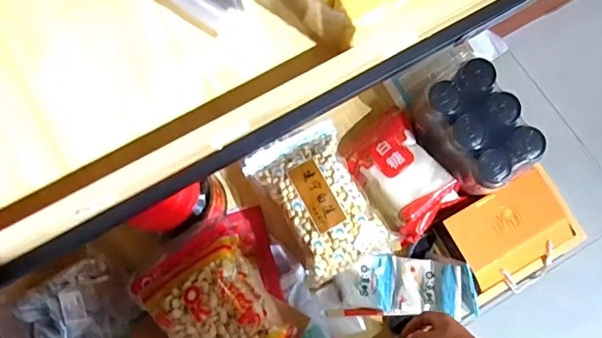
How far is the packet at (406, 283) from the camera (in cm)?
79.5
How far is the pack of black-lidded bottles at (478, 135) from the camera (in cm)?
78.4
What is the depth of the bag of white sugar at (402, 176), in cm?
82.3
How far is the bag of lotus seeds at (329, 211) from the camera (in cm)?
72.9
